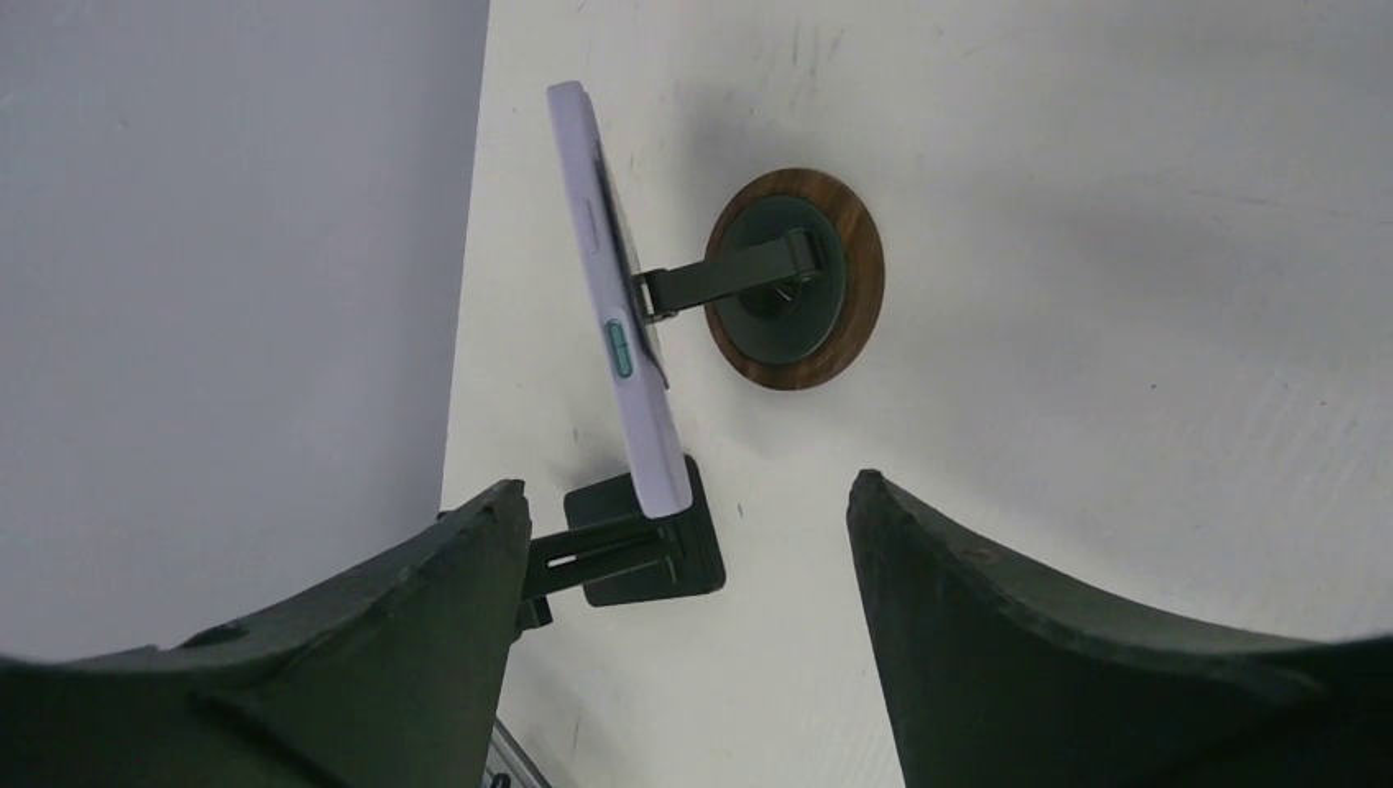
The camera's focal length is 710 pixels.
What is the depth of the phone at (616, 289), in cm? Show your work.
Physical size ≈ 13.9 cm
Edges: (569, 83), (669, 515)
Size in the image = √((669 − 569)² + (515 − 83)²) = 443 px
Distance = focal length × physical size / size in the image = 710 × 13.9 / 443 = 22.3 cm
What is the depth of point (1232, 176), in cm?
19.0
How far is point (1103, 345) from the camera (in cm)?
21.6
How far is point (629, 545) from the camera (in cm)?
34.0
